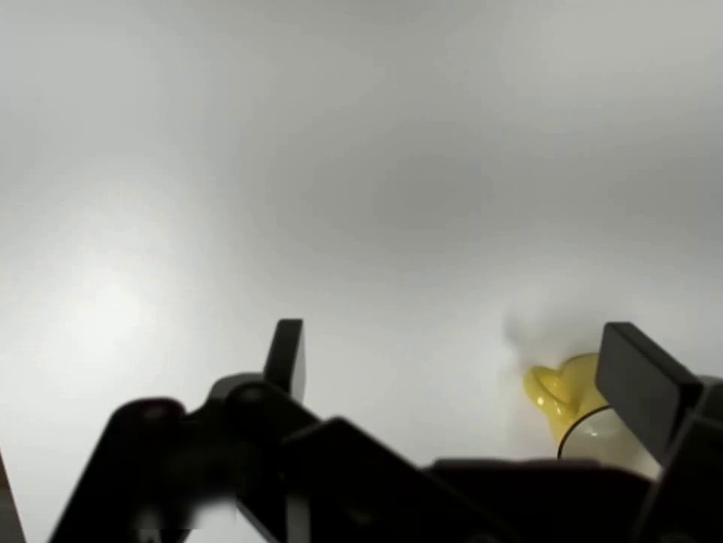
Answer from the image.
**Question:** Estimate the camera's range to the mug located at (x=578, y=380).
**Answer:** 46 centimeters

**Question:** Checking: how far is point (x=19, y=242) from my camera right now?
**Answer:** 50 centimeters

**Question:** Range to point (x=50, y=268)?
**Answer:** 51 centimeters

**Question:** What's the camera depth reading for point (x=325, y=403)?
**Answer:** 53 centimeters

